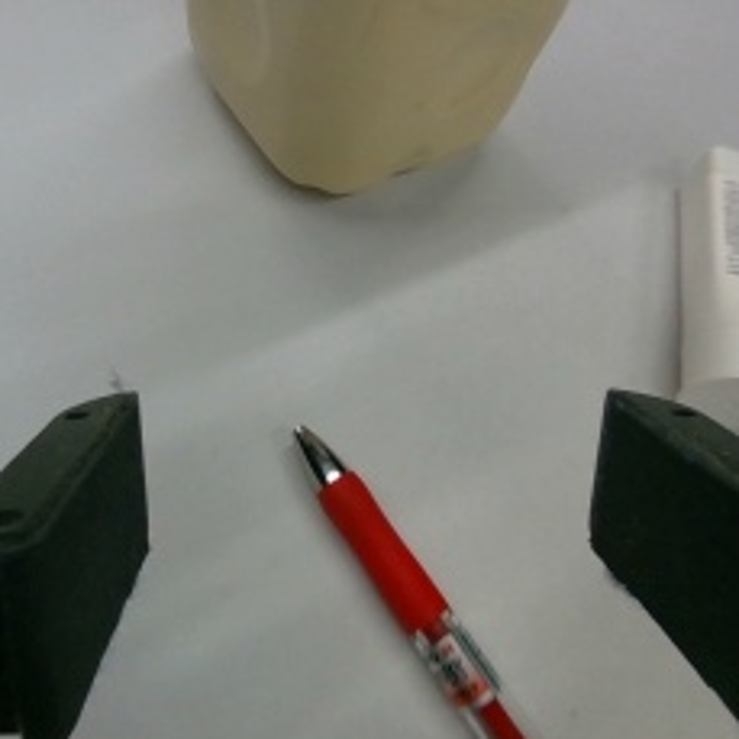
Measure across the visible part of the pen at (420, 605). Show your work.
Real size ≈ 1.2 cm
Edges: (397, 621), (440, 592)
Apparent size = sqrt((440 - 397)^2 + (621 - 592)^2) = 52 px
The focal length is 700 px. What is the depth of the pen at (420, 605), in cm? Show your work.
Distance = focal length * real size / apparent size = 700 * 1.2 / 52 = 16.2 cm
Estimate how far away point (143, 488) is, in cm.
10.1
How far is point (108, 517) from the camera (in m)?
0.086
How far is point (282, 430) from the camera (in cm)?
17.8
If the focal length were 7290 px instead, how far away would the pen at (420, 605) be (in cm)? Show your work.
Distance = focal length * real size / apparent size = 7290 * 1.2 / 52 = 168.2 cm
